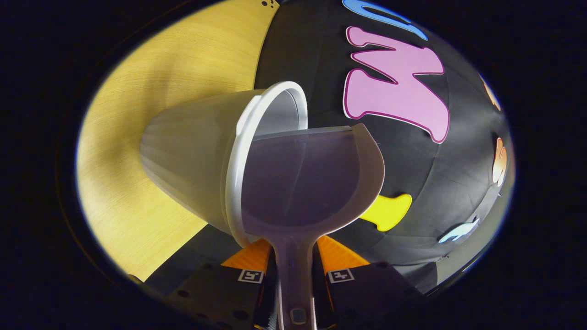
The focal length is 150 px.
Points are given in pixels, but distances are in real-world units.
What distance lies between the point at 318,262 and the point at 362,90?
1.435 ft

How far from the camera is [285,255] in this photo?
0.300 ft

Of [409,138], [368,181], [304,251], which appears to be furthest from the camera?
[409,138]

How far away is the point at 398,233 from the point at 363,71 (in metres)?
0.707

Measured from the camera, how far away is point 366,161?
144 mm

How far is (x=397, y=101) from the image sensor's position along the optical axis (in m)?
0.297

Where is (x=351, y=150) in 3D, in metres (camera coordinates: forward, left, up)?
(0.157, -0.064, 0.023)

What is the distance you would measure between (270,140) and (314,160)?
0.062m

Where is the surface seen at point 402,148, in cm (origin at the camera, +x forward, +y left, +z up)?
(35.4, -32.9, 7.0)

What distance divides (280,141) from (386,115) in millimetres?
349

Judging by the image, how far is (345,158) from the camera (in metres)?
0.154

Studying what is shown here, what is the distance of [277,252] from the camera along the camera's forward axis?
0.306 feet

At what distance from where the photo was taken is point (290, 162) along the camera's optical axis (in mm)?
163

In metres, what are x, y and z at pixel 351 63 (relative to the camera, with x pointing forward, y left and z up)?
(0.298, -0.167, 0.349)

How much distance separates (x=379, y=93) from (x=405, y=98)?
3.26 inches

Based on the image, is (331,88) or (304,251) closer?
(304,251)

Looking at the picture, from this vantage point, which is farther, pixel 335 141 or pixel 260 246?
pixel 335 141

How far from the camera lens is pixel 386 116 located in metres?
0.334

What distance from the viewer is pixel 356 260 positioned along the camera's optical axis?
0.076m

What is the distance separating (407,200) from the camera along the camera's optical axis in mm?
403

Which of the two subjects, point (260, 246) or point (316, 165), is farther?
point (316, 165)

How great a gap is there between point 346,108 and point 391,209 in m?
0.426

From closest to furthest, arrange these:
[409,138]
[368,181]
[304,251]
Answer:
[304,251] → [368,181] → [409,138]
